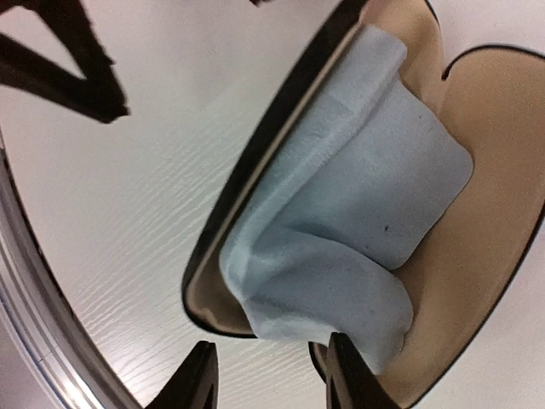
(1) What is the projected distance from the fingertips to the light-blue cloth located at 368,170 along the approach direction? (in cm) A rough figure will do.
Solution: 4 cm
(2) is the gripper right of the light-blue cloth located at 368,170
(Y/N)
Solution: N
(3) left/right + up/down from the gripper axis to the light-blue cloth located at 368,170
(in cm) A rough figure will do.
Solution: right: 4 cm, up: 5 cm
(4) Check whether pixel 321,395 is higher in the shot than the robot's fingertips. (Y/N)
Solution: N
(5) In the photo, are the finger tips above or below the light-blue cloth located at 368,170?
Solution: below
